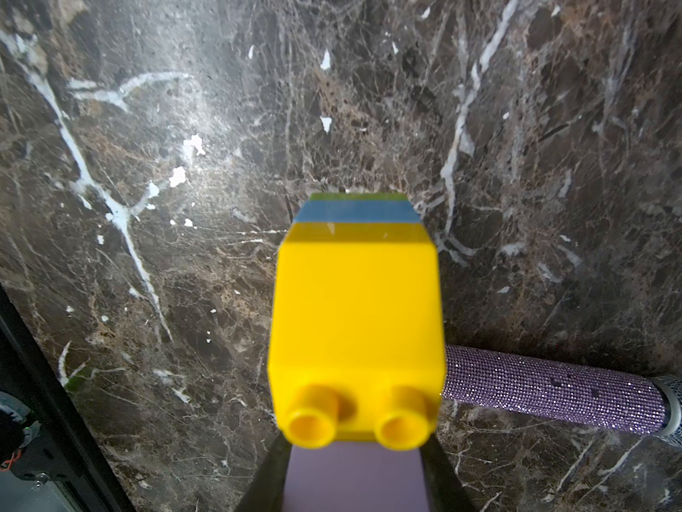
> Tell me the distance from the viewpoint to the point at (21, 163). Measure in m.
That's 0.190 metres.
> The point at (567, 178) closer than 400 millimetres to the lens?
Yes.
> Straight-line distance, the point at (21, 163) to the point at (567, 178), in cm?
Approximately 34.4 centimetres.
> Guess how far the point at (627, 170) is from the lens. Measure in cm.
17.0 centimetres from the camera.
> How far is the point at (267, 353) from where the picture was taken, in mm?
Somewhere near 244 millimetres.
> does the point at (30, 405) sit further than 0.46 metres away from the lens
No.
